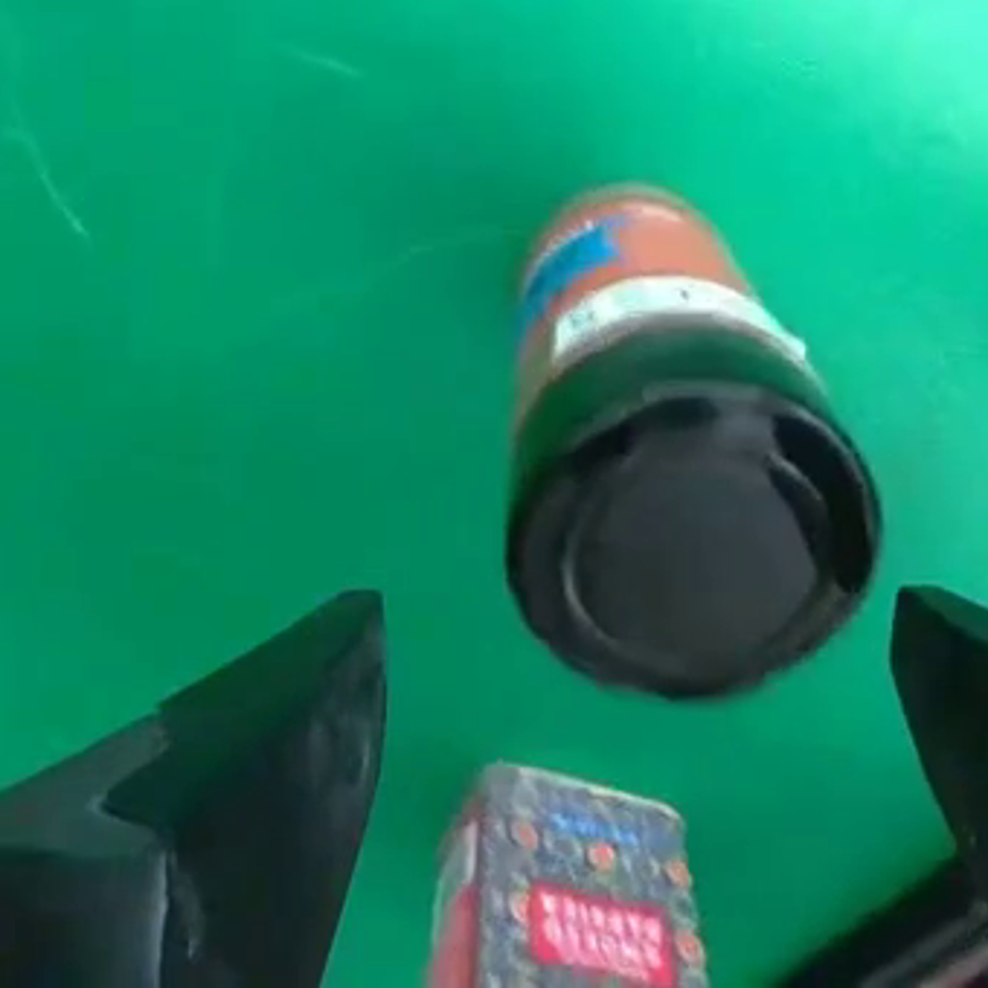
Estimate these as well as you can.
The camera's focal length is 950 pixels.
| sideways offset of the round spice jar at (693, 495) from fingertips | Right by 0.004m |
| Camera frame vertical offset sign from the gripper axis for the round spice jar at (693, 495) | Up |
